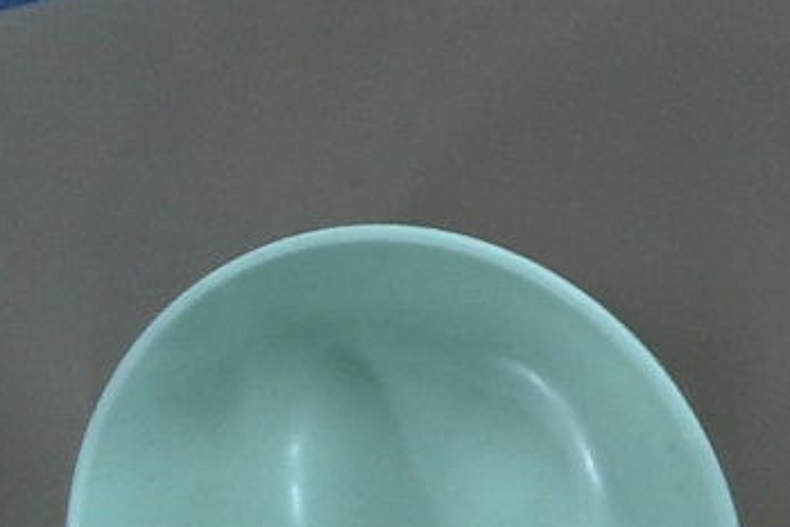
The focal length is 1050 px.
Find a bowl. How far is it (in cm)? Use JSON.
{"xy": [397, 496], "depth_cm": 24.4}
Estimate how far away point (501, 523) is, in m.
0.24
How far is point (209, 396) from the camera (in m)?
0.23
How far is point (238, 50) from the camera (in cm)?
26.4
